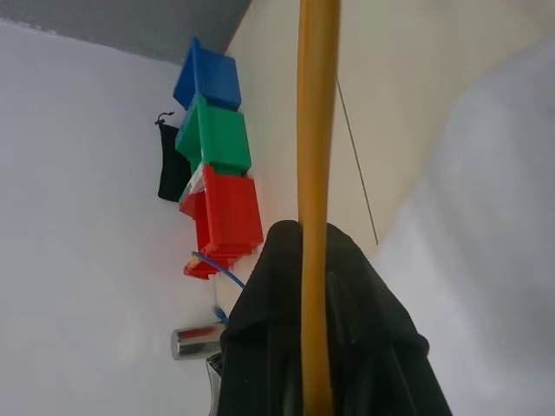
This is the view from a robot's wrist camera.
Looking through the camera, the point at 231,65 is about 25 in away.
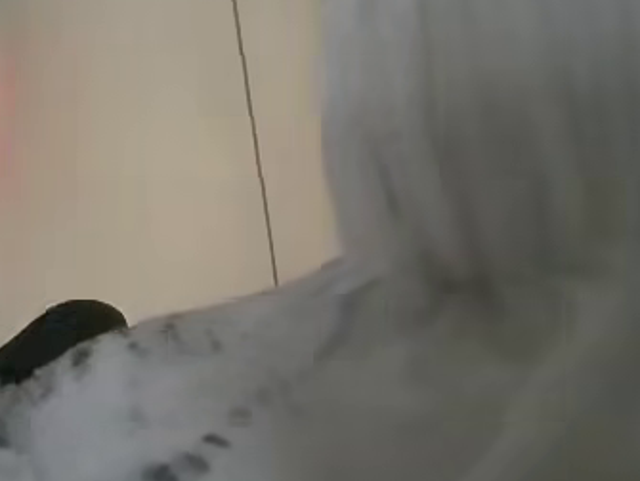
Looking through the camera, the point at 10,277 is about 18 in away.
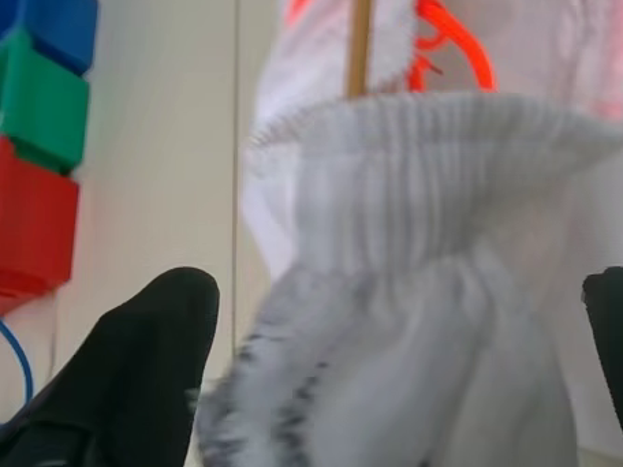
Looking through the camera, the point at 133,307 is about 3 in away.
